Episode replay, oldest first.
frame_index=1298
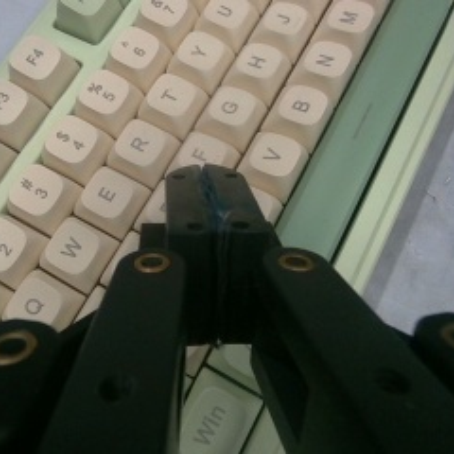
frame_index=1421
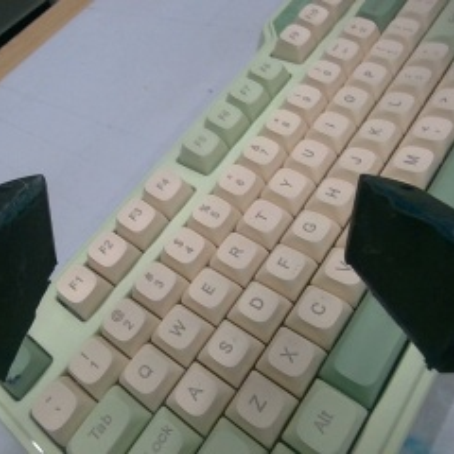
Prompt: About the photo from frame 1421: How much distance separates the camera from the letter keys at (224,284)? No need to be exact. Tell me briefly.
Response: Maybe 156 millimetres.

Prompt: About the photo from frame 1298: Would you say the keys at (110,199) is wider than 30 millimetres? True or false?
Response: False

